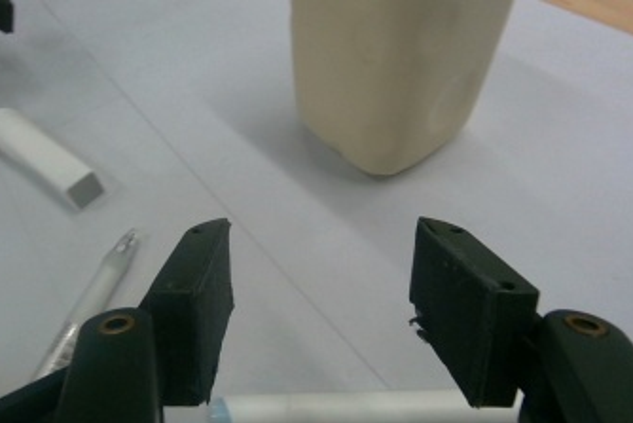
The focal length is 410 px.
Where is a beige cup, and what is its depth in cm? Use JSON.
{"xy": [395, 76], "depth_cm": 16.6}
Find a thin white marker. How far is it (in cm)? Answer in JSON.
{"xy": [338, 414], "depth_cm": 15.7}
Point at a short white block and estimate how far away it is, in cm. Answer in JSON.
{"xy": [40, 158], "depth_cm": 22.6}
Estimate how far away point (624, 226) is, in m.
0.198
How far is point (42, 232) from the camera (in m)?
0.221
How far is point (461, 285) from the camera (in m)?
0.080
